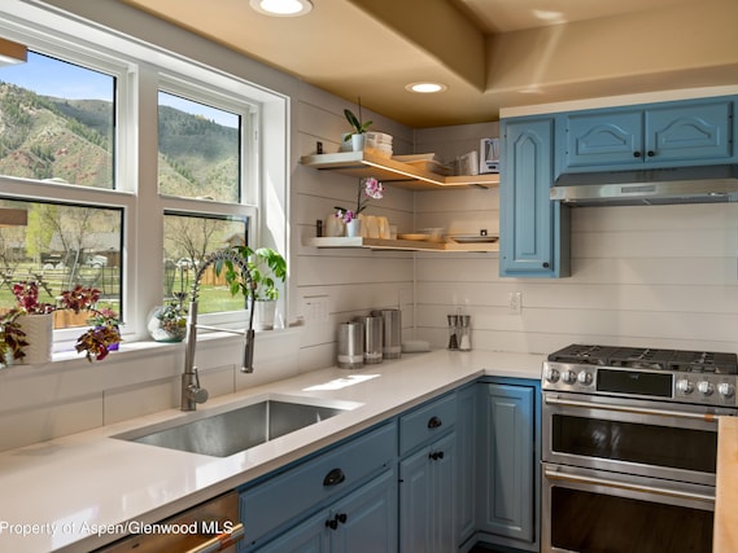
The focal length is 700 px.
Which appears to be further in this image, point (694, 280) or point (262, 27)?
point (694, 280)

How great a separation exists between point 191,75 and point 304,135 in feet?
2.08

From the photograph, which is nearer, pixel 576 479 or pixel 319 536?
pixel 319 536

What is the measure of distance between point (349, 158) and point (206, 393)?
119 centimetres

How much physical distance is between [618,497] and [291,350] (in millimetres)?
1543

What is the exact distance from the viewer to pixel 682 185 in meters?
2.97

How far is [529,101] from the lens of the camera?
3465 millimetres

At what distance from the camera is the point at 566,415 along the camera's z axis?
10.3 feet

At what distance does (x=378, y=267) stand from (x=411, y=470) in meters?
1.37

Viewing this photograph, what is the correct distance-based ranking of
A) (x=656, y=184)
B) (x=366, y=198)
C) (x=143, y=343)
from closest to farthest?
(x=143, y=343), (x=656, y=184), (x=366, y=198)

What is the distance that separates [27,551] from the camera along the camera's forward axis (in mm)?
1228

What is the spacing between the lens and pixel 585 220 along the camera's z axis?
12.1ft

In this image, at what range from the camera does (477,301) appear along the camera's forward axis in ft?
13.0

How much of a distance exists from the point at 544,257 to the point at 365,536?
1.78 metres

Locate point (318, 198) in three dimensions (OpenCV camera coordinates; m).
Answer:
(-0.24, -0.36, 3.23)

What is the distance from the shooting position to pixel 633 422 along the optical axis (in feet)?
9.79

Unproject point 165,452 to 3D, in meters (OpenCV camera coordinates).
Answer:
(-0.54, 0.47, 1.85)

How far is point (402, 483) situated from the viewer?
2572 millimetres

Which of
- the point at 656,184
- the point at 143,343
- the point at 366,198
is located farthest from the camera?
the point at 366,198

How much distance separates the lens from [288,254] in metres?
3.01

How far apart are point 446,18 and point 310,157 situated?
812 mm

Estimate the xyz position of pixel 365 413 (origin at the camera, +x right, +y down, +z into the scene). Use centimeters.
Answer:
(-1, 46, 231)
